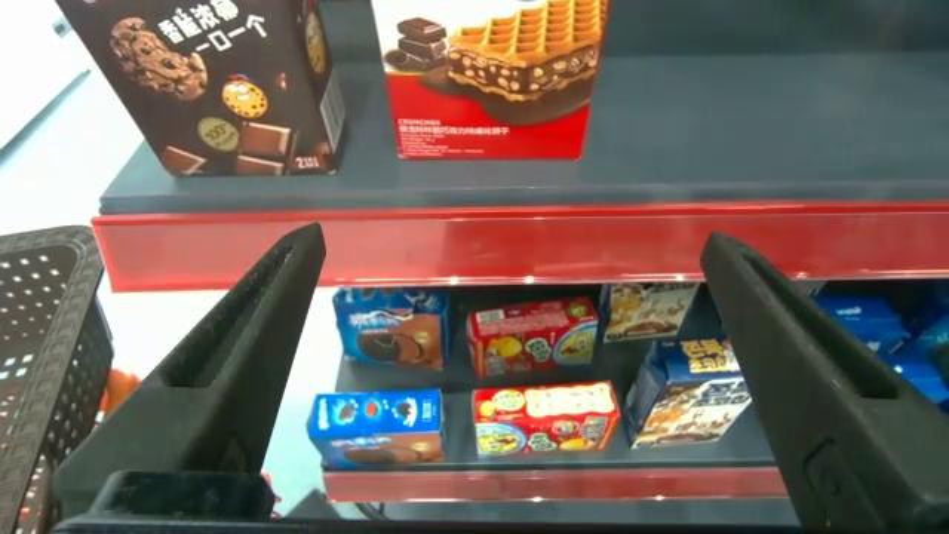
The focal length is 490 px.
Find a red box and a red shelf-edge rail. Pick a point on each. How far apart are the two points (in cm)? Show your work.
Red box: pixel (539, 417), depth ≈ 48.0 cm
Red shelf-edge rail: pixel (828, 239), depth ≈ 23.3 cm
Offset in the image plane ≈ 19.2 cm
Depth offset = 48.0 − 23.3 = 24.7 cm
Distance = √(offset in the image plane² + depth offset²) = √(19.2² + 24.7²) = 31.3 cm
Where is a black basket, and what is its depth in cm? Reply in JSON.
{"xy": [40, 414], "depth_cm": 22.8}
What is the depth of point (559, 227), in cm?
22.9
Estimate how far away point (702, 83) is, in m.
0.288
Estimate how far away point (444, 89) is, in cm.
21.0
